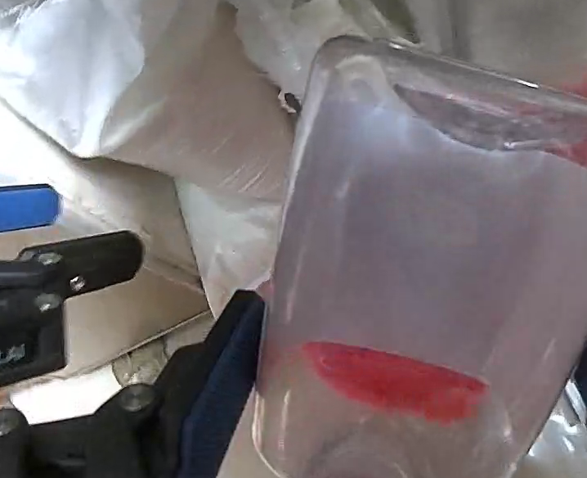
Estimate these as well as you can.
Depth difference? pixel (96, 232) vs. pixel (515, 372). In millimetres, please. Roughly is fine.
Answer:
382
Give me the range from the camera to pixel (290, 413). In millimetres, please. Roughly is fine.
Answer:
101
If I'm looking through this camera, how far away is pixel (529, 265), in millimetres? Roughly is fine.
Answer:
79
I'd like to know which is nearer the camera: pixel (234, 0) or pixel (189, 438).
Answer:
pixel (189, 438)
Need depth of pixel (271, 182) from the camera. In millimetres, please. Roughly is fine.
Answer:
585
